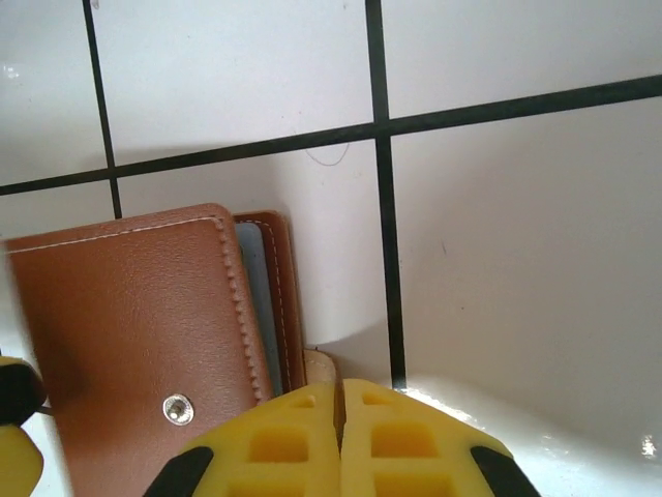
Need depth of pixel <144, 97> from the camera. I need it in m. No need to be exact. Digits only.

0.13

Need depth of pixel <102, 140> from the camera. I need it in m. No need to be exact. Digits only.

0.14

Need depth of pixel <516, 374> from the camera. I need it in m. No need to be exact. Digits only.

0.09

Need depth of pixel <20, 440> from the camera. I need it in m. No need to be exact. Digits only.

0.10

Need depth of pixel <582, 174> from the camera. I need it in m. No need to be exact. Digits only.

0.08

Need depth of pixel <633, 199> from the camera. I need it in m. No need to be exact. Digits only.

0.08

